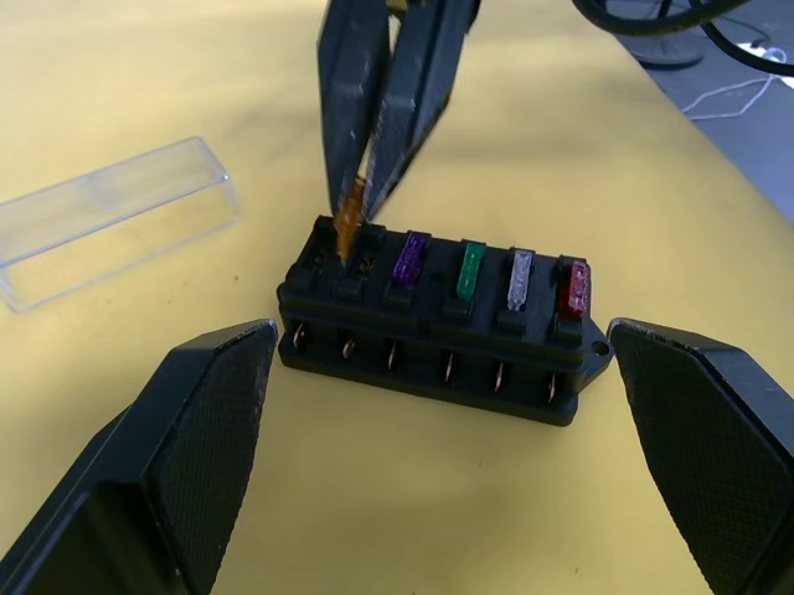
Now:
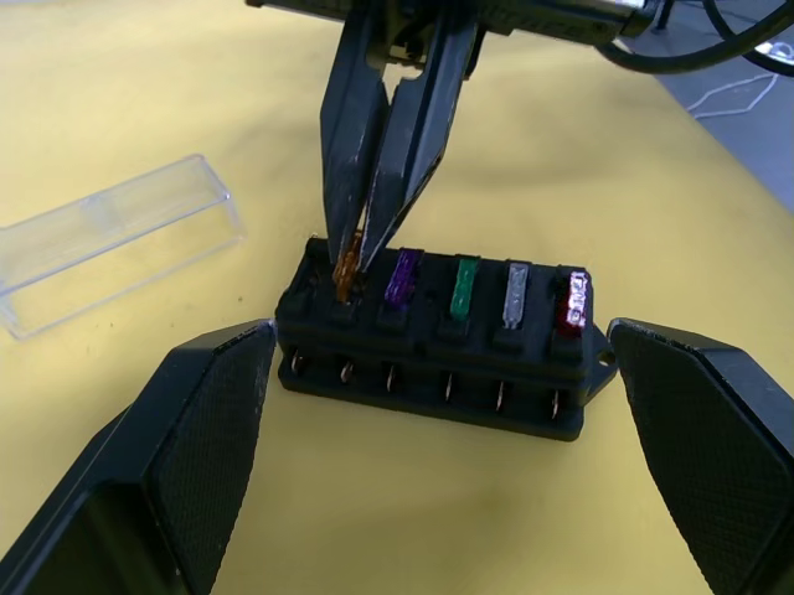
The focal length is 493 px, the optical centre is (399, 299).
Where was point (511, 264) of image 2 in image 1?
[516, 251]
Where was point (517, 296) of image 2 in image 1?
[522, 281]
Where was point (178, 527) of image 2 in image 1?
on the gripper
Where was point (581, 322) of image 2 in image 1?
[582, 307]
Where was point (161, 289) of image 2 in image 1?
[159, 267]
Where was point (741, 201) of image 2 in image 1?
[732, 198]
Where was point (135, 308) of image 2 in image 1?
[132, 285]
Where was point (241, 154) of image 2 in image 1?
[240, 136]
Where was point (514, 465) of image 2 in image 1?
[508, 446]
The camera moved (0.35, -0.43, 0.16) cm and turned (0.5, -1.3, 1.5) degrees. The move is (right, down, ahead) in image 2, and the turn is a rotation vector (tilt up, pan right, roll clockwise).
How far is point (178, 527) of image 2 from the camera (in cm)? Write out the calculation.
In image 1: it moves with the camera, so can't triangulate
Depth ≈ 6.1 cm
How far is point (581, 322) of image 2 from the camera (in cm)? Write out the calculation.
In image 1: (582, 307)
Lens distortion: small
Without the rotation = (582, 307) rotated by (-0.5, 1.3, -1.5) degrees = (595, 306)
Disparity in y = 306 − 322 = -16 px
Pixels from centre = 306 − 299 = 7 px
Depth = (focal length × move down − pixels from centre × move ahead) ÷ disparity = (493 × (-0.43) − 7 × 0.16) ÷ (-16) = (-211.99 − 1.12) ÷ (-16) = -213.11 ÷ (-16) = 13.3 cm
